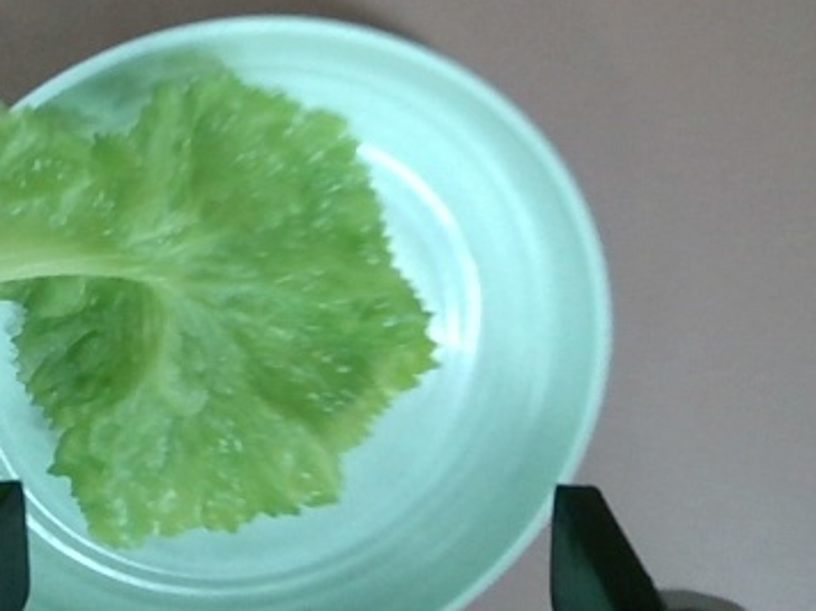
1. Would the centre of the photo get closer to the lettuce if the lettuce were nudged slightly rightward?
yes
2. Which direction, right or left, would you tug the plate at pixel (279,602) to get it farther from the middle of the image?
left
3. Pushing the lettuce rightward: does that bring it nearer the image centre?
yes
